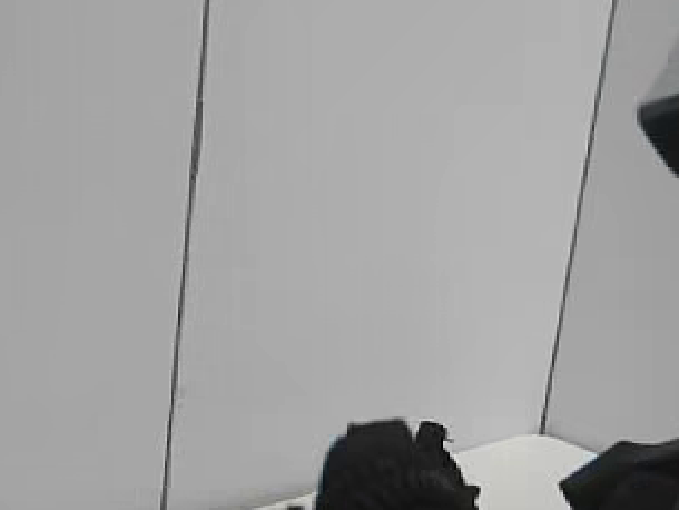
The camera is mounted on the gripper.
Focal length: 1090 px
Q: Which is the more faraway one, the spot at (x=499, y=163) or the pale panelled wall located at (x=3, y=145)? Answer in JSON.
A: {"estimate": "spot at (x=499, y=163)"}
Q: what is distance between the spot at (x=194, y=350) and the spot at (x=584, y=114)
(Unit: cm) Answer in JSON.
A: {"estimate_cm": 42.9}
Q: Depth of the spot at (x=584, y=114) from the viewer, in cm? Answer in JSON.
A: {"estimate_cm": 93.0}
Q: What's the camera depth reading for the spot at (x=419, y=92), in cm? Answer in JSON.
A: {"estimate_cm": 77.1}
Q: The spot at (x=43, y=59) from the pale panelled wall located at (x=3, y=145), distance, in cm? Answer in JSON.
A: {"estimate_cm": 4.9}
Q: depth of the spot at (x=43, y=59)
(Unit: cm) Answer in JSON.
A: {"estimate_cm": 55.8}
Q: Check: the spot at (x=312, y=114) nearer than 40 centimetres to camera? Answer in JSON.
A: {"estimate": false}
